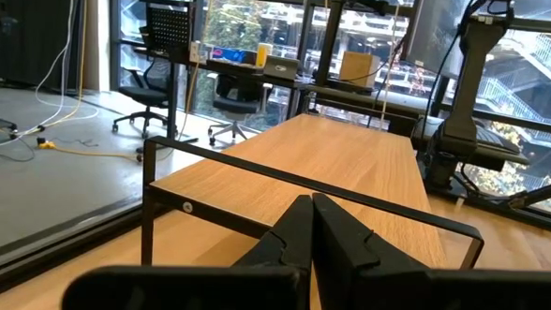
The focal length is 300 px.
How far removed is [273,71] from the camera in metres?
1.764

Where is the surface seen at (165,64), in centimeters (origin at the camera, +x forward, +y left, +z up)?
(252.3, 90.7, 75.0)

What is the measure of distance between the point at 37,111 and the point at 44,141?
2.438 feet

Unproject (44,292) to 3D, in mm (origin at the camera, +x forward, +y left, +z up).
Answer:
(280, 211, -126)

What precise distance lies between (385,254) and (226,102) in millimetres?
2697

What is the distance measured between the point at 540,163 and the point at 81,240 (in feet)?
10.661

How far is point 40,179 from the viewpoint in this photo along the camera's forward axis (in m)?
1.783

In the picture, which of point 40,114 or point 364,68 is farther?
point 40,114

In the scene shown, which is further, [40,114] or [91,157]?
[40,114]

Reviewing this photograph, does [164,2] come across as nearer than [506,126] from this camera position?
Yes

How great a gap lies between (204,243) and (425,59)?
90.6cm

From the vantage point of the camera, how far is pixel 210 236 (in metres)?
0.397

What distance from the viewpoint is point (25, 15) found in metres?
2.987

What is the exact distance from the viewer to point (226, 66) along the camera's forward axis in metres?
1.922

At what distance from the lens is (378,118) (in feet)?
3.550

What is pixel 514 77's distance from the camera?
2398 millimetres

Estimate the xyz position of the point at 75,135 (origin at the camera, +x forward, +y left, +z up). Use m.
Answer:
(2.419, 1.577, 0.155)

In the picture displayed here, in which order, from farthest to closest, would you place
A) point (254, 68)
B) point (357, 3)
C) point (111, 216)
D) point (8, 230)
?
1. point (254, 68)
2. point (8, 230)
3. point (357, 3)
4. point (111, 216)

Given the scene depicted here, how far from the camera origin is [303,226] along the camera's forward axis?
0.253 feet

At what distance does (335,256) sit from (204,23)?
11.748 feet

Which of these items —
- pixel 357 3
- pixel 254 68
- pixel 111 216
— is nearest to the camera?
pixel 111 216

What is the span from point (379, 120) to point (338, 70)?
0.864 ft

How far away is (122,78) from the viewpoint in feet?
11.572
